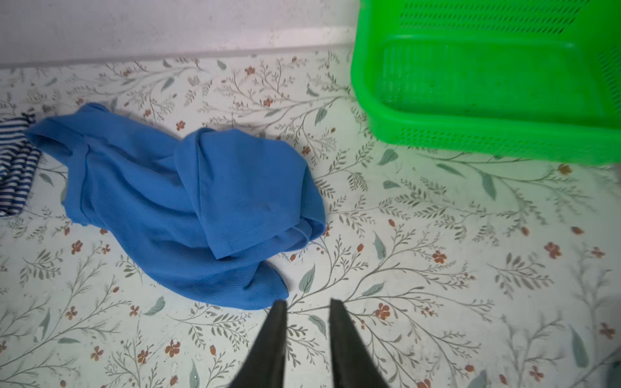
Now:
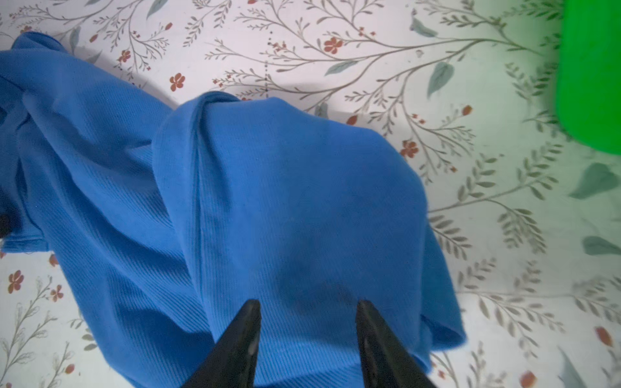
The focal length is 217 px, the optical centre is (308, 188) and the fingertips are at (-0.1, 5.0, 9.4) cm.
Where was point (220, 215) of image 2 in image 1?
[209, 182]
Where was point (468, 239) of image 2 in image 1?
[334, 188]
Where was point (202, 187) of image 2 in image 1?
[200, 170]
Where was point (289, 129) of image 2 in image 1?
[241, 142]
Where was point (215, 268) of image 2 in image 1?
[206, 203]
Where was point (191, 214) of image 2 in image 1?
[195, 181]
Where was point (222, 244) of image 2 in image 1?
[210, 193]
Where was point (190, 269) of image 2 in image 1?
[195, 206]
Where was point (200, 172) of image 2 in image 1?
[198, 163]
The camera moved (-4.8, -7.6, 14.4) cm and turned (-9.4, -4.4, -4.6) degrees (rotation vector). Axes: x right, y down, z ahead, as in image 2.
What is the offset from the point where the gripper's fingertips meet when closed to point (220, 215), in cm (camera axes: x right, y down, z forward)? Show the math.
In image 1: (209, 182)
Lens distortion: small
Corrected for the turn = (209, 182) rotated by (9.4, 4.4, 4.6) degrees = (229, 139)
Disparity in y = 139 - 215 = -76 px
Pixels from centre = 139 - 188 = -49 px
Depth = (focal length * move down - pixels from centre * move ahead) / disparity = (217 * (-7.6) - (-49) * 14.4) / (-76) = (-1649.2 - (-705.6)) / (-76) = -943.6 / (-76) = 12.4 cm
Right of the camera = (x - centre x) * depth / focal length = (220 - 308) * 12.4 / 217 = -5.0 cm
Down from the camera = (y - centre y) * depth / focal length = (215 - 188) * 12.4 / 217 = 1.5 cm
From the fingertips = (right, down, depth) - fingertips = (-5.0, 1.5, 12.4) - (-0.1, 5.0, 9.4) = (-4.9, -3.5, 3.0) cm
Between the fingers? no
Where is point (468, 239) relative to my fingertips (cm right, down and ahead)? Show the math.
In image 1: (334, 188)
Lens distortion: small
Corrected for the turn = (334, 188) rotated by (9.4, 4.4, 4.6) degrees = (353, 155)
Disparity in x = 353 - 468 = -115 px
Pixels from centre = 353 - 308 = 45 px
Depth = (focal length * move right - pixels from centre * move ahead) / disparity = (217 * (-4.8) - 45 * 14.4) / (-115) = (-1041.6 - 648) / (-115) = -1689.6 / (-115) = 14.7 cm
Right of the camera: about 10.8 cm
Down from the camera: about 3.2 cm
From the fingertips = (right, down, depth) - fingertips = (10.8, 3.2, 14.7) - (-0.1, 5.0, 9.4) = (10.9, -1.8, 5.3) cm
Between the fingers? no
